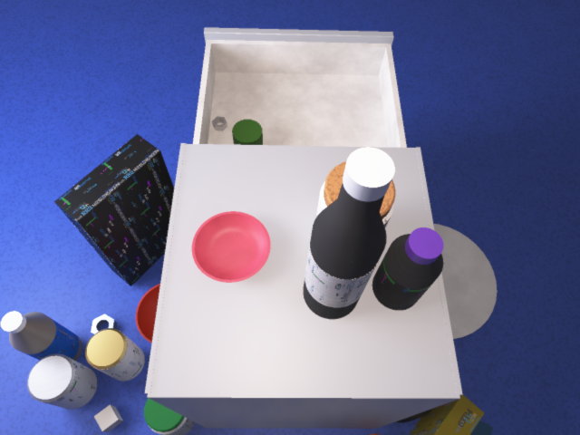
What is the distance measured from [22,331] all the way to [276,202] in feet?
1.52

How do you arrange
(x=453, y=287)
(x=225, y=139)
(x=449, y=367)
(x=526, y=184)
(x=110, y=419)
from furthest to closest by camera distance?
(x=526, y=184), (x=453, y=287), (x=110, y=419), (x=225, y=139), (x=449, y=367)

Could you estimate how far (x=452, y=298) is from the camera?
0.91m

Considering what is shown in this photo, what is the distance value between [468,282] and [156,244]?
635 millimetres

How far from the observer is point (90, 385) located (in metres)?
0.78

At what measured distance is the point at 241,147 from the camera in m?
0.57

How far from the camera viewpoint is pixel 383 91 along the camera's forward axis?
2.324 ft

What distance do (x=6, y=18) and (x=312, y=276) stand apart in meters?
1.34

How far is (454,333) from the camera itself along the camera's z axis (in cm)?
86.6

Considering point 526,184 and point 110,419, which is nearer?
point 110,419

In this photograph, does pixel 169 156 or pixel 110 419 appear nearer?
pixel 110 419

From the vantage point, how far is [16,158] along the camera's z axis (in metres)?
1.05

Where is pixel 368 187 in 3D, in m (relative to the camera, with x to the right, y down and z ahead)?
(0.047, -0.018, 0.274)

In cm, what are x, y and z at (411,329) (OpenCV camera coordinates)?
(12.5, 11.5, 46.6)

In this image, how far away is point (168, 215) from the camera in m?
0.87

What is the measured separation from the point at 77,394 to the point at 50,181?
19.71 inches

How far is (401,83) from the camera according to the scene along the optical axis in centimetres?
119.6
